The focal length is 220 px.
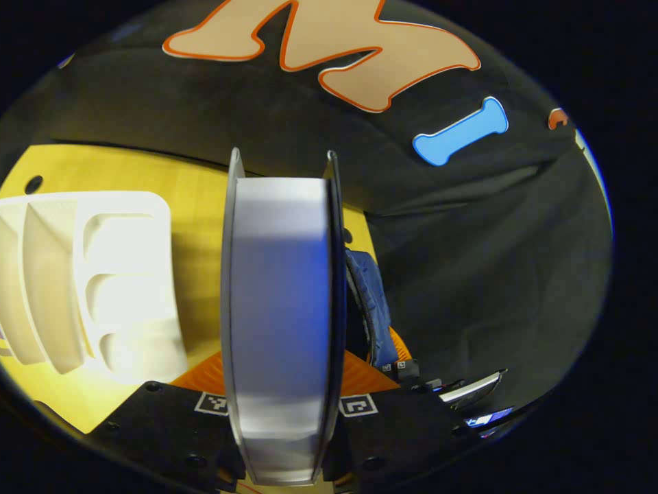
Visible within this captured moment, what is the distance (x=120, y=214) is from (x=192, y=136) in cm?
24.6

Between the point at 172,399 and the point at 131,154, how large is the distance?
1.645 feet

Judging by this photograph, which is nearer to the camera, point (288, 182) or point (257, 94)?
point (288, 182)

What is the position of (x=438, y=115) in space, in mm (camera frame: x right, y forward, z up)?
(226, 308, 278)

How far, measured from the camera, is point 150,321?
0.15 metres

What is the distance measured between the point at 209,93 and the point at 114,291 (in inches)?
12.79

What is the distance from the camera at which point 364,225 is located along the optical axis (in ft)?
2.60

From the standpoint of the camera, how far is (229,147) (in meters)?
0.36

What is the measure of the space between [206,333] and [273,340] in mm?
320

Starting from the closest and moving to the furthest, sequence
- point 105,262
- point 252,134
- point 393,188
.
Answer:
point 105,262 < point 252,134 < point 393,188

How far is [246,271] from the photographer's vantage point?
0.07 m

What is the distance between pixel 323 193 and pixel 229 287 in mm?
54

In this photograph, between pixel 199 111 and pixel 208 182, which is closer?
pixel 199 111

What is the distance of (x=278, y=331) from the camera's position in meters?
0.07

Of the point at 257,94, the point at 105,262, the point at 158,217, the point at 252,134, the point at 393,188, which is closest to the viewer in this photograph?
the point at 105,262

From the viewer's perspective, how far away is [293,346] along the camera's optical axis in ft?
0.23

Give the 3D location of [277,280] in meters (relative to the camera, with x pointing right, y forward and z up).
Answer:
(-0.017, 0.073, -0.013)

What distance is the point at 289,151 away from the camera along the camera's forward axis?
1.311 ft

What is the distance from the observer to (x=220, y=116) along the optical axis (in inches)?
10.46

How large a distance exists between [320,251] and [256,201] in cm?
3.2

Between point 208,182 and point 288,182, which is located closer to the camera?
point 288,182

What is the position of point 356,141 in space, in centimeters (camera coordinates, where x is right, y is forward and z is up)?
(6.4, 38.8, 23.5)

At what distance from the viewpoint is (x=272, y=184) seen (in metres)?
0.08
